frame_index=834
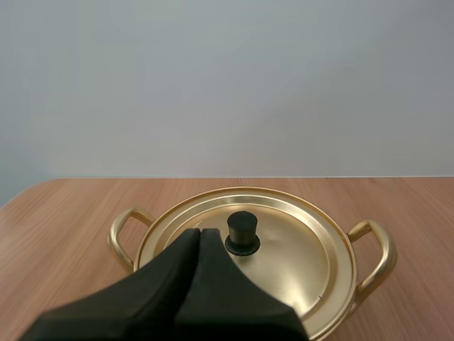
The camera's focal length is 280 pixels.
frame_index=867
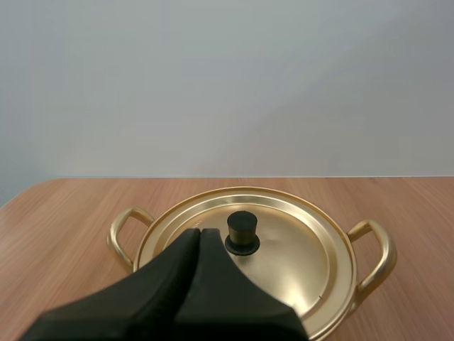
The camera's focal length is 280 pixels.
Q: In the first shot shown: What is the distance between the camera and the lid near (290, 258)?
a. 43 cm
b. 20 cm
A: b
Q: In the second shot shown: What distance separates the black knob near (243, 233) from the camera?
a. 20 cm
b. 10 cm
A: a
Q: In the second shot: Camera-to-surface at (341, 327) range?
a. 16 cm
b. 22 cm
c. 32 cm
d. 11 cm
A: b
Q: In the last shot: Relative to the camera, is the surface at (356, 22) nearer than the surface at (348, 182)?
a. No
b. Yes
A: b
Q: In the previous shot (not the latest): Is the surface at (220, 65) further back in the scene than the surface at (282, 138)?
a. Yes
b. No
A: b
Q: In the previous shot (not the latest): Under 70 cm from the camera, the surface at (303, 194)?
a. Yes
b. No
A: a
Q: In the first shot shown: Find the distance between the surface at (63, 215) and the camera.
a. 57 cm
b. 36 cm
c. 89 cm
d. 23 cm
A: b
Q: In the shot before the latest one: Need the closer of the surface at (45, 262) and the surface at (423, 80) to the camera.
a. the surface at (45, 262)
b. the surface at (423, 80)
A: a
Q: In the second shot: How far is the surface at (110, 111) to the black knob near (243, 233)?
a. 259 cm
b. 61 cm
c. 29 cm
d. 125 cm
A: c
